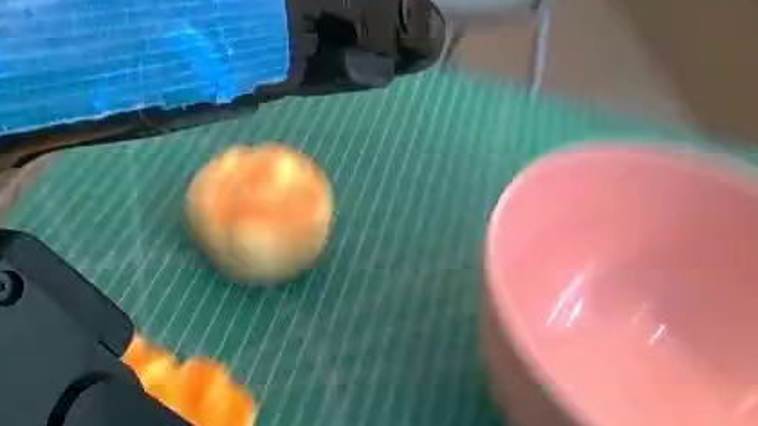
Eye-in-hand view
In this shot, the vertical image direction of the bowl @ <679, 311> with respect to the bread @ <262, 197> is down.
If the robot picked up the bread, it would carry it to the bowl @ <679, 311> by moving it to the right in the frame.
